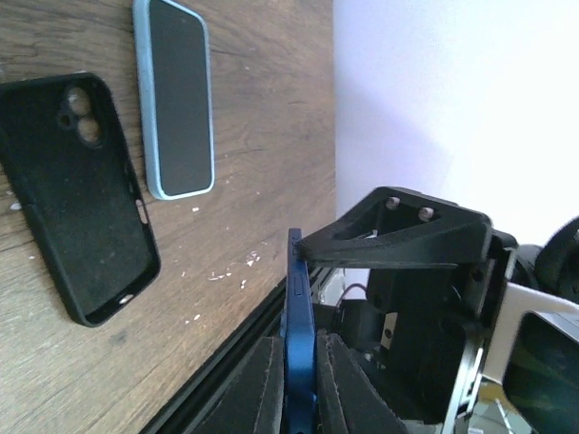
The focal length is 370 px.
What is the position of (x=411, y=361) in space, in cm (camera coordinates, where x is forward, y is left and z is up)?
(19.7, -6.6, -7.8)

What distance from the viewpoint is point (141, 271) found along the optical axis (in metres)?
0.284

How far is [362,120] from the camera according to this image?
780mm

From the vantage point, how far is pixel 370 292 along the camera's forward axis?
221 mm

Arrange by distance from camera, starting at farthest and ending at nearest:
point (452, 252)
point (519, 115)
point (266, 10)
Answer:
point (519, 115) → point (266, 10) → point (452, 252)

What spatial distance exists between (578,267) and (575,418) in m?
0.098

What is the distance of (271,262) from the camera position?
51.6 cm

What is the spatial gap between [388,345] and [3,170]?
231mm

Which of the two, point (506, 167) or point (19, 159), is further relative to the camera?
point (506, 167)

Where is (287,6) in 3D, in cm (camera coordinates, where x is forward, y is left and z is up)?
(50.7, 0.3, 28.7)

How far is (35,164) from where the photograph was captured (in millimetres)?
207

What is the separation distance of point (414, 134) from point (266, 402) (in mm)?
762

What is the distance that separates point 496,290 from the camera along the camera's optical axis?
0.576 feet

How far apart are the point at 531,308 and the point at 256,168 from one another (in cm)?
34.2

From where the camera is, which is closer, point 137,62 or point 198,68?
point 137,62

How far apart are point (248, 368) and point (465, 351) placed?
0.137 m

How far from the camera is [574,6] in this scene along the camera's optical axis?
60.2cm

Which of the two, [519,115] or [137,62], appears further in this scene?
[519,115]

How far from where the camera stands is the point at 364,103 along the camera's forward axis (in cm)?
76.9

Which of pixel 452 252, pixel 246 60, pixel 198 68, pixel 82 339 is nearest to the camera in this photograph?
pixel 452 252

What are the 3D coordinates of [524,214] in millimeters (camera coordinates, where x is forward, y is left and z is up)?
(715, -460, 5)

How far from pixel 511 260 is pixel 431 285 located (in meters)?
0.040

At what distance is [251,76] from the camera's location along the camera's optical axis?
433mm
